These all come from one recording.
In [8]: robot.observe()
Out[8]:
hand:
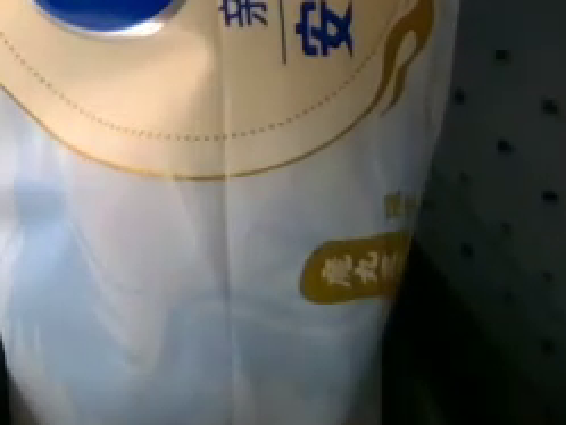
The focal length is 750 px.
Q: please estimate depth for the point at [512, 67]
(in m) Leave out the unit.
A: 0.308
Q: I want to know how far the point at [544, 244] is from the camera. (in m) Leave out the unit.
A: 0.323
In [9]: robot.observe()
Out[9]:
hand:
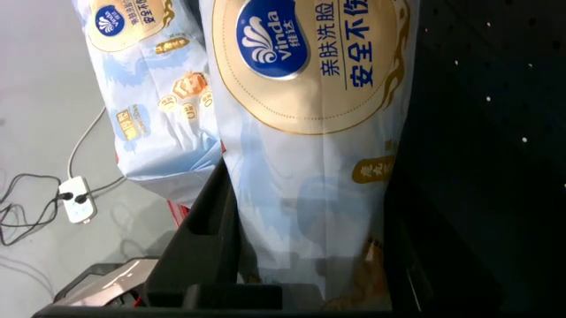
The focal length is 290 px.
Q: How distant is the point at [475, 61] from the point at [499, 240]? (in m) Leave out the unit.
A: 0.164
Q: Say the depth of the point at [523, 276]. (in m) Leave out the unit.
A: 0.235
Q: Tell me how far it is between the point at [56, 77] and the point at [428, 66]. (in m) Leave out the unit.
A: 1.433
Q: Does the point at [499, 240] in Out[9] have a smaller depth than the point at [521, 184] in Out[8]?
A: yep
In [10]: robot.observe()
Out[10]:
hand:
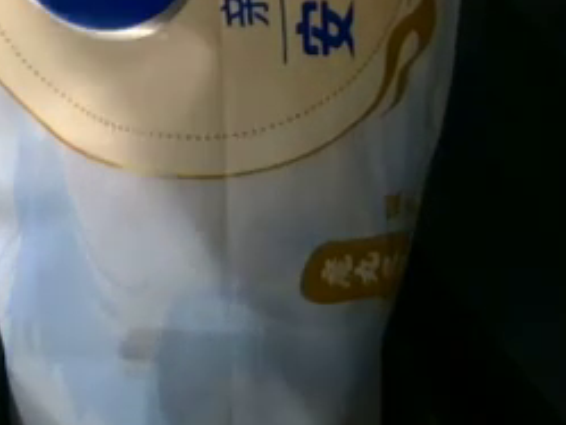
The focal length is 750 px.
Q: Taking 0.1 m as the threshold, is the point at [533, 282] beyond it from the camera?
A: yep
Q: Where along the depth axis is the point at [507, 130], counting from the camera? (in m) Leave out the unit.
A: 0.321
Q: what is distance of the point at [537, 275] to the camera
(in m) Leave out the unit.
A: 0.305
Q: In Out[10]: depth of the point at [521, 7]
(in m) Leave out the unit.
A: 0.331
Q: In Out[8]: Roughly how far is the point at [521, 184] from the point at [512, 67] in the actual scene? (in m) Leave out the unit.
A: 0.046
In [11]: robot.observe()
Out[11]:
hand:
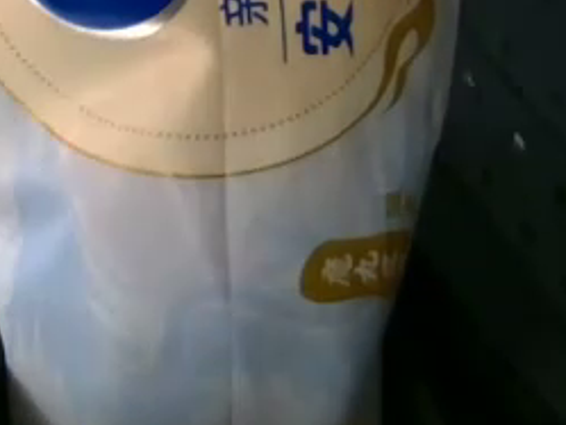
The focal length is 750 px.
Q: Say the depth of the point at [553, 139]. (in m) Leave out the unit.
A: 0.273
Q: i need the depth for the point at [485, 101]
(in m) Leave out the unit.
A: 0.291
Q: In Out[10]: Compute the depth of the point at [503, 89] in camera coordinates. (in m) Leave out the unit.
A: 0.325
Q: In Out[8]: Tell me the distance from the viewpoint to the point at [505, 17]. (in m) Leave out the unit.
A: 0.303
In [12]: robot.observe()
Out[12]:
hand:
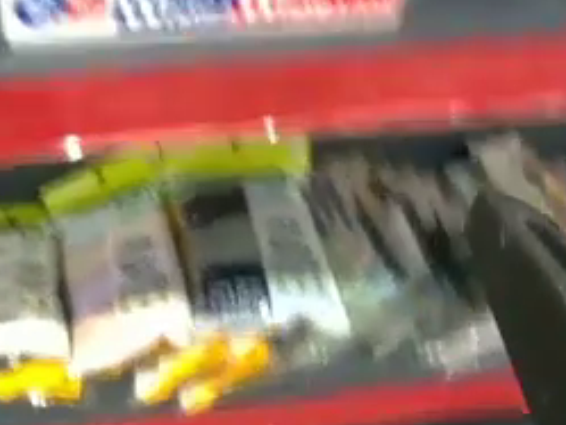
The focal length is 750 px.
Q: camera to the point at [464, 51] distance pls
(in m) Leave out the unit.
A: 0.417
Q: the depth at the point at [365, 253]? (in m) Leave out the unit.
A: 0.813
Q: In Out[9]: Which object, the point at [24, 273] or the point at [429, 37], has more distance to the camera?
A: point at [24, 273]
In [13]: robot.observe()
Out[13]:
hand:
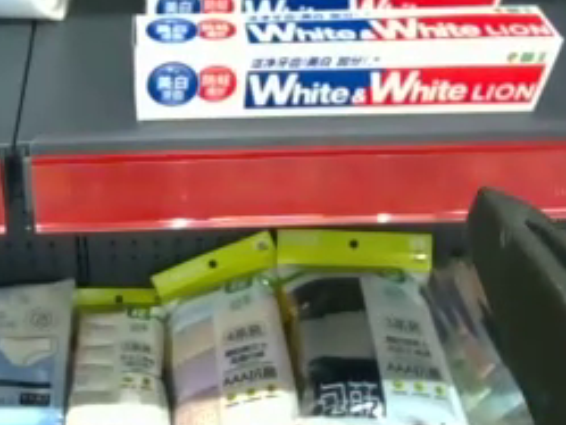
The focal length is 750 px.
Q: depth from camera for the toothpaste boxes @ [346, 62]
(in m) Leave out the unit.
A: 0.371
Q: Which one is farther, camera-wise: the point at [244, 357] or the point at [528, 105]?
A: point at [244, 357]
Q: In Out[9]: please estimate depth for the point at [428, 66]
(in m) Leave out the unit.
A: 0.314
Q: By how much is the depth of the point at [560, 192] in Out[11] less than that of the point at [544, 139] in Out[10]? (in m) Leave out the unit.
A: 0.042
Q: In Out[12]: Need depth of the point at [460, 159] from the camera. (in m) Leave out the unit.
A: 0.956
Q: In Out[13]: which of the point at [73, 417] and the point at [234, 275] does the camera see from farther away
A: point at [234, 275]
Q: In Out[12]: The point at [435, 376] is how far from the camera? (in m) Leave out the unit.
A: 0.791
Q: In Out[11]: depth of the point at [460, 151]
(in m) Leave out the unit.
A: 0.305
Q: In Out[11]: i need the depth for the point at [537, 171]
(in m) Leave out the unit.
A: 0.281
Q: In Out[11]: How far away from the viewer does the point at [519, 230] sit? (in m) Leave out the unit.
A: 0.292
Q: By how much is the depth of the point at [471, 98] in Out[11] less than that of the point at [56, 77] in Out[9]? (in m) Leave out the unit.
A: 0.913
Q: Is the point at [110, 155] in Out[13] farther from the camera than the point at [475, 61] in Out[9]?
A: yep
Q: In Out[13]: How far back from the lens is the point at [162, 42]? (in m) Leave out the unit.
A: 0.352
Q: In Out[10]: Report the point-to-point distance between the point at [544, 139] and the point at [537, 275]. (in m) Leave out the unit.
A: 0.054
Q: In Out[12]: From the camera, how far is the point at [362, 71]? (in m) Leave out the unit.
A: 0.396
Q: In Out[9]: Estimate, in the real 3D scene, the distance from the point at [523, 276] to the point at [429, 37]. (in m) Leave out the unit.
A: 0.244
